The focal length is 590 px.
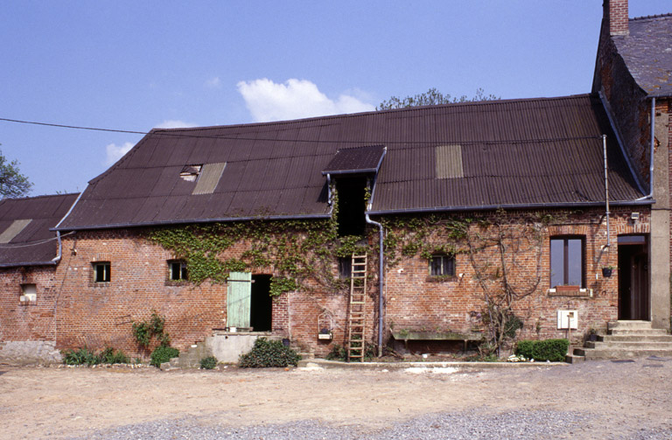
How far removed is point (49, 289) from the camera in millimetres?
18188

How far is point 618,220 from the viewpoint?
46.4ft

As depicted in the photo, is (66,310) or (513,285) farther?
(66,310)

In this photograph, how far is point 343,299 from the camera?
51.0ft

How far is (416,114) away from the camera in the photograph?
1870cm

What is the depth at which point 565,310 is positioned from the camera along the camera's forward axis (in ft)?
46.7

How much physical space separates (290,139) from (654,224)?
10827mm

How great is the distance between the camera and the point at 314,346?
15641 millimetres

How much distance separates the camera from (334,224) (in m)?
15.8

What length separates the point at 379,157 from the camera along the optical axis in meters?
16.5

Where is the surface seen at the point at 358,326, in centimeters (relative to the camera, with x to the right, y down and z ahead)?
(58, 276, 1525)

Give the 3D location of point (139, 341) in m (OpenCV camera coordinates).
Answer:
(-5.67, 3.51, 16.98)

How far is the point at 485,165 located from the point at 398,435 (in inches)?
383

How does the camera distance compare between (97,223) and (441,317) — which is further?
(97,223)

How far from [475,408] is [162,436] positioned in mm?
4818

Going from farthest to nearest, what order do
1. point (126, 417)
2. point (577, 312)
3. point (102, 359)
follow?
point (102, 359), point (577, 312), point (126, 417)

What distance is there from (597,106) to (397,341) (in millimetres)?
8987

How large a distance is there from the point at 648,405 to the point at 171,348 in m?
12.1

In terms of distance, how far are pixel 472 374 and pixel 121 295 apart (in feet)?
34.5

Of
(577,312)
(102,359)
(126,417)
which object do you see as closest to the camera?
(126,417)

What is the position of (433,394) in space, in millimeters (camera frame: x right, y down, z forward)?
(1775, 3183, 10711)

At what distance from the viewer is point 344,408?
9.88m

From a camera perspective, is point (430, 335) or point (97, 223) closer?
point (430, 335)
